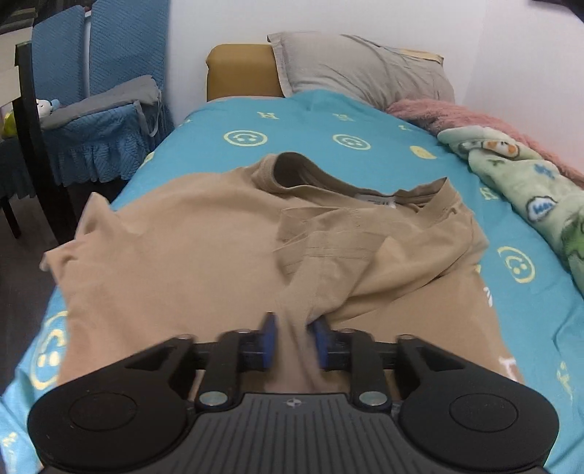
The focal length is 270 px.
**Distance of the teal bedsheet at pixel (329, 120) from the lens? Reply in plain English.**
Roughly 573 millimetres.

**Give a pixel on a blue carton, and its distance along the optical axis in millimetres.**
I'd need a view that shows the blue carton, and this one doesn't.

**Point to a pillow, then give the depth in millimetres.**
(361, 69), 692 millimetres

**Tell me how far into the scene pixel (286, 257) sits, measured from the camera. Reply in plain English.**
Around 184 millimetres.

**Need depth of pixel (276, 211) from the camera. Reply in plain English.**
About 230 millimetres from the camera.

